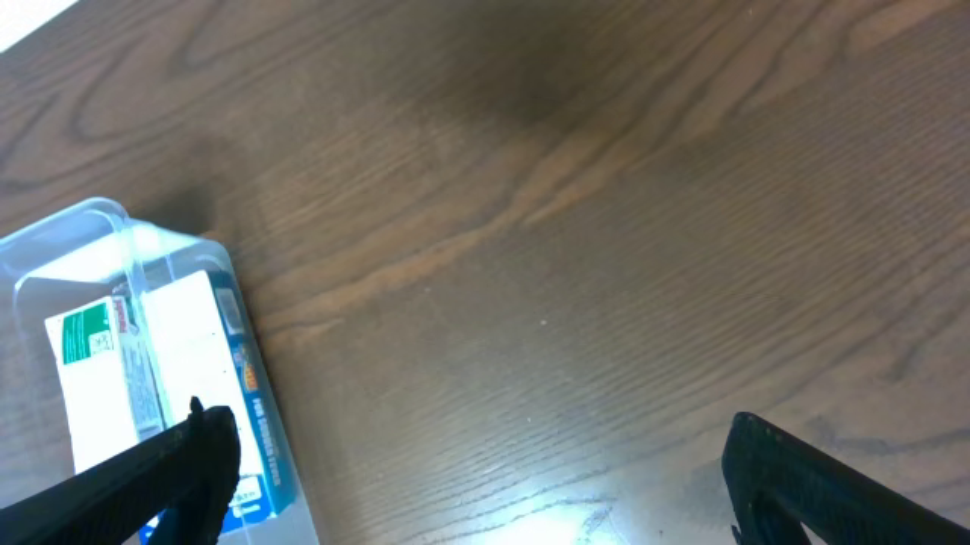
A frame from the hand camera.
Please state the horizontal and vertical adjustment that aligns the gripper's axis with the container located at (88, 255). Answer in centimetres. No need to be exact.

26 to the left and 5 down

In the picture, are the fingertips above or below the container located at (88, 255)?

below

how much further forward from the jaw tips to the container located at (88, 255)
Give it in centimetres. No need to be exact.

22

